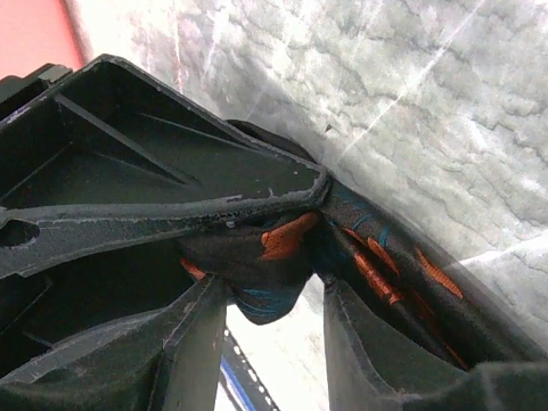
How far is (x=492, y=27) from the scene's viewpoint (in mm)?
82

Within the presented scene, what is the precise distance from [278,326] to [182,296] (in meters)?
0.135

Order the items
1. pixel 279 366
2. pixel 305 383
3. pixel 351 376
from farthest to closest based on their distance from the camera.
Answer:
pixel 279 366
pixel 305 383
pixel 351 376

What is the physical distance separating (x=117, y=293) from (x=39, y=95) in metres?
0.066

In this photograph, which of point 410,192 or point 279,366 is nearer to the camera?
point 410,192

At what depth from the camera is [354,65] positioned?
0.382 ft

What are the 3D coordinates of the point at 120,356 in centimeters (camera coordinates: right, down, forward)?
(-2.6, 2.5, 8.2)

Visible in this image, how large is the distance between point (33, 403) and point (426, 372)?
0.176 feet

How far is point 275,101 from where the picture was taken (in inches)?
6.20

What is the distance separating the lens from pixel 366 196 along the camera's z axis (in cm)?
13.4

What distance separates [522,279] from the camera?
0.097m

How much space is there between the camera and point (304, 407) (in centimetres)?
26.6

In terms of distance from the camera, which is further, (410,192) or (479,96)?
(410,192)

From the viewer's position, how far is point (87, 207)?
0.123 metres

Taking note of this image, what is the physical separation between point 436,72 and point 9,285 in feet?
0.452

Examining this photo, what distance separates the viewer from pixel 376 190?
12.9cm

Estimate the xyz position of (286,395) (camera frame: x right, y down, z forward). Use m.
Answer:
(0.008, 0.113, 0.289)

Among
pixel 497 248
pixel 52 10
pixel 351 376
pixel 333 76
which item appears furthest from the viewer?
pixel 52 10

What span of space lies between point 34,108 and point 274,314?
0.299 feet

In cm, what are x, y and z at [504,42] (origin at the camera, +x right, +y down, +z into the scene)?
(3.8, -2.7, 8.1)

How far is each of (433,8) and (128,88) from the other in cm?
10.1

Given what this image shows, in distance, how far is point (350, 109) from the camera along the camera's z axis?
125 millimetres

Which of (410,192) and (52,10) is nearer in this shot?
(410,192)
